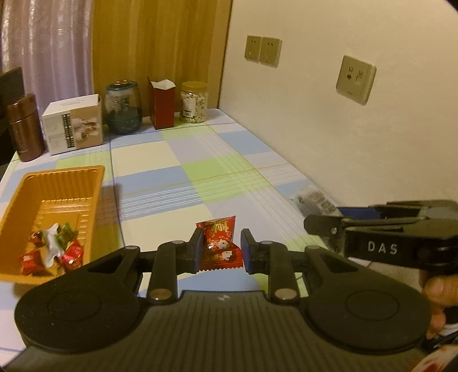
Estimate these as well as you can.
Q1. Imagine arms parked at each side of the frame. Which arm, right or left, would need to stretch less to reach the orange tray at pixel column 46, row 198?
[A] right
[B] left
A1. B

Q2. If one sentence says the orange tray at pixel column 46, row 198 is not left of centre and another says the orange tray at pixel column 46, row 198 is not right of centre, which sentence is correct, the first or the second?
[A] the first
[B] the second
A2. B

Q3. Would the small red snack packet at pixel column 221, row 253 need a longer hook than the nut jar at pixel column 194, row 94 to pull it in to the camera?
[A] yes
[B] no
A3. B

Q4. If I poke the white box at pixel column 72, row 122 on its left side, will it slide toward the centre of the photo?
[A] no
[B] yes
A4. B

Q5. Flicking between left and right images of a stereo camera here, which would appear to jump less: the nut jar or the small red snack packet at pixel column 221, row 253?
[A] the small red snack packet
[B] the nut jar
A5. B

